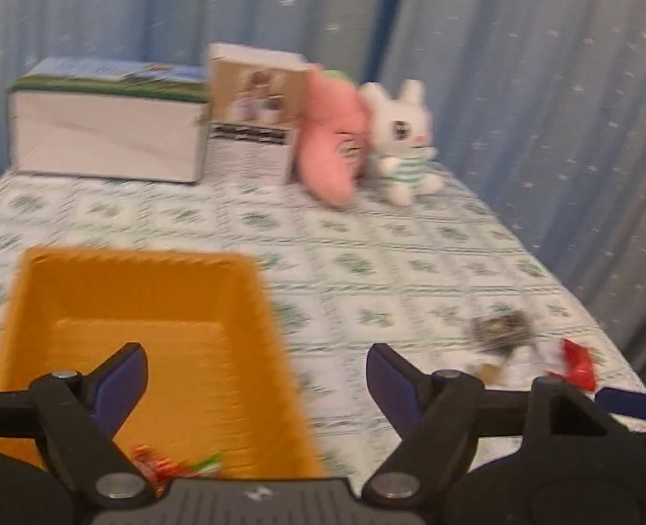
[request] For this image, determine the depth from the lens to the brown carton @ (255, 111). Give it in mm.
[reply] 624mm
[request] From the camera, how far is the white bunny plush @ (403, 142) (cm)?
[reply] 69.0cm
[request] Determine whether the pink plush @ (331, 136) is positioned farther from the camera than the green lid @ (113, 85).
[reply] yes
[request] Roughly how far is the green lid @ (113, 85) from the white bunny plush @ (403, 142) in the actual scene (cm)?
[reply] 42.6cm
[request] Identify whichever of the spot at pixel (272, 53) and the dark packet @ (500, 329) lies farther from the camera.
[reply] the spot at pixel (272, 53)
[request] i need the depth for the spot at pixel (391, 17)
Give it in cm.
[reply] 79.5cm
